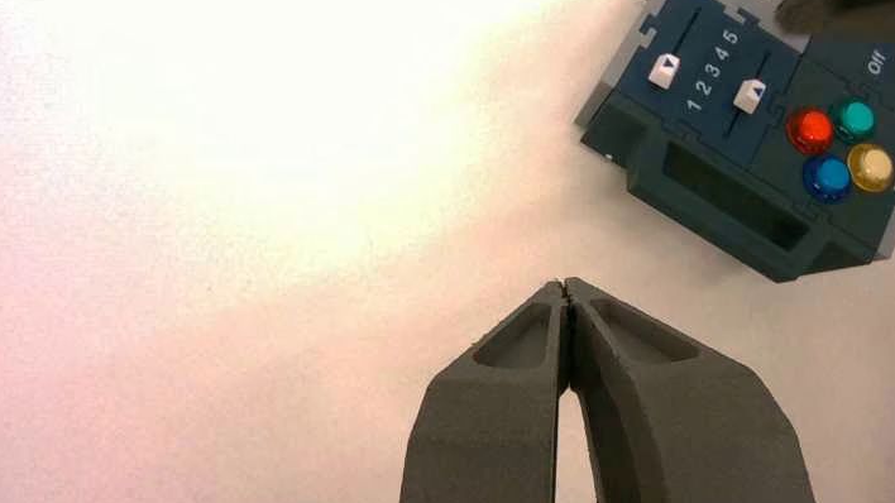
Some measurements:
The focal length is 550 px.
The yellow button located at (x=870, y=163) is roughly 2.7cm across.
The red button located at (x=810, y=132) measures 2.8cm across.
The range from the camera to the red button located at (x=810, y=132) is 35.0cm.
